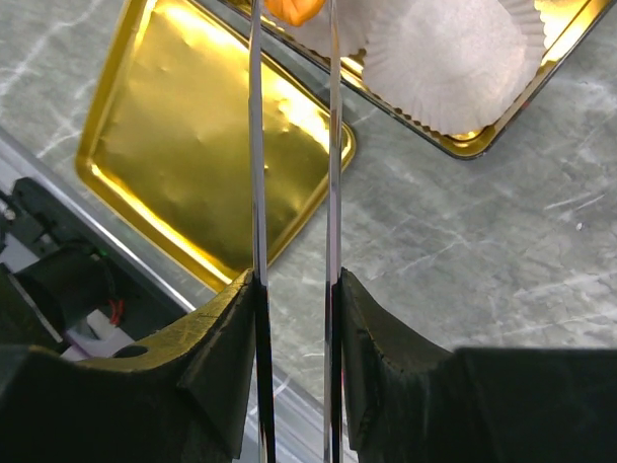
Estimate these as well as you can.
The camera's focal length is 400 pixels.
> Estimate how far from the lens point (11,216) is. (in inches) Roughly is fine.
15
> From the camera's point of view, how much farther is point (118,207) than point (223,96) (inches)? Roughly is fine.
2
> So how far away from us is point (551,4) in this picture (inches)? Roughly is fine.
7
